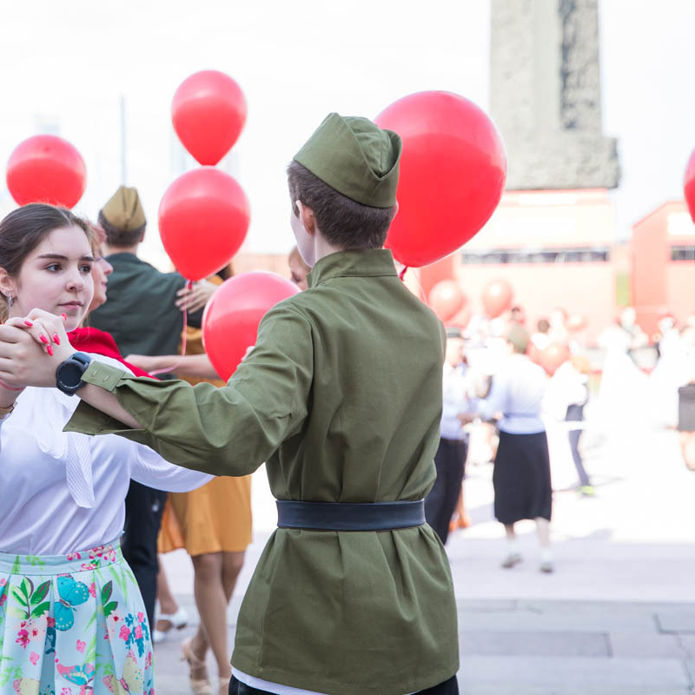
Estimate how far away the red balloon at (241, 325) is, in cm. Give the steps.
Edges: (285, 278), (213, 368)
Actual span ~ 35.8 cm
Span in the image = sqrt((285 - 213)**2 + (368 - 278)**2) = 115 px
Focal length ~ 970 px
Depth = focal length * actual span / span in the image = 970 * 35.8 / 115 = 302.0 cm
